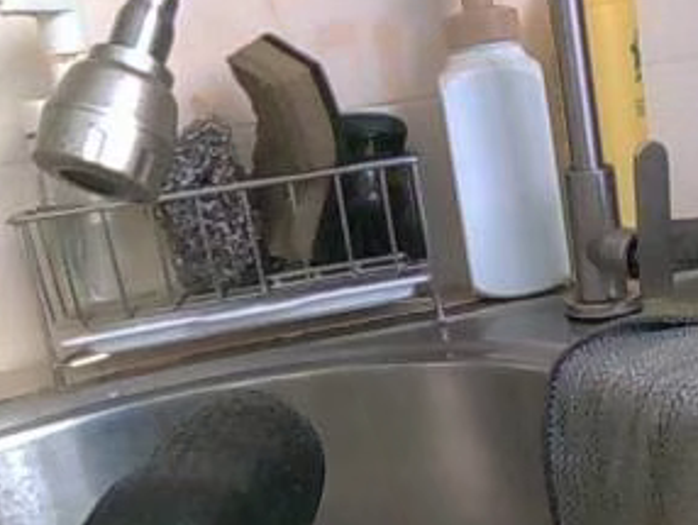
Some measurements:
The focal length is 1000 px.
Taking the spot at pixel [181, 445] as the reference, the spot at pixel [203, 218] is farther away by 43 cm.
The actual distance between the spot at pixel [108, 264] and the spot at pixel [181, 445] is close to 46 cm.
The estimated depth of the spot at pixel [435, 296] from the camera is 52 cm.
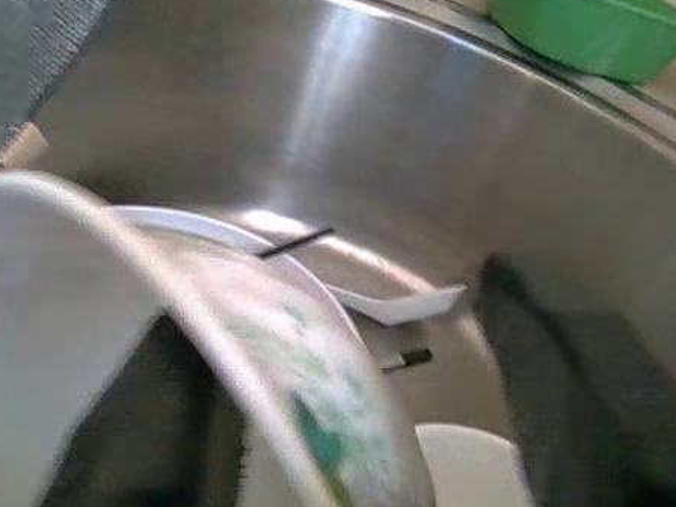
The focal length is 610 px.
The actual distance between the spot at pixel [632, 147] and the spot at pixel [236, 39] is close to 22 cm.
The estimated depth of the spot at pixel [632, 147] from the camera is 33 cm.
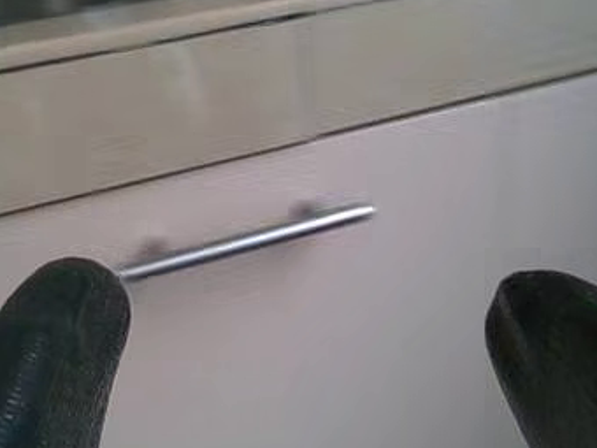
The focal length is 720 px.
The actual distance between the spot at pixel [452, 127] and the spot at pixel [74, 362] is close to 39 cm.
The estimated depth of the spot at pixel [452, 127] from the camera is 44 cm.
